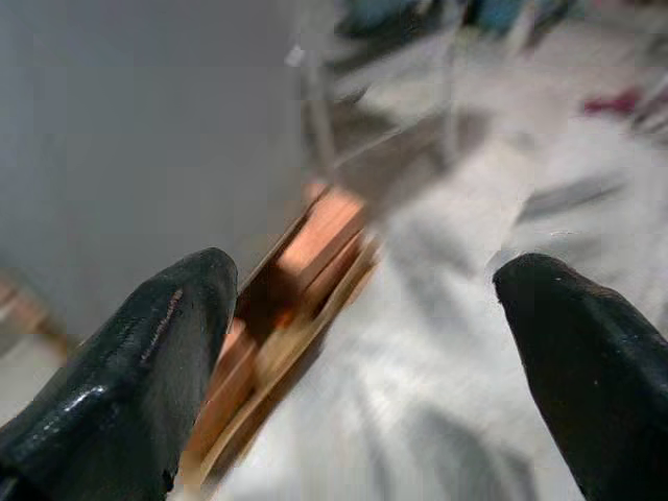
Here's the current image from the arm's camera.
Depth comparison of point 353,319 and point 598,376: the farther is point 353,319.
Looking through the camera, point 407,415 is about 80.3 cm away.
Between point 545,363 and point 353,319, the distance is 85.6 cm.
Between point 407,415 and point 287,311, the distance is 32.2 cm.
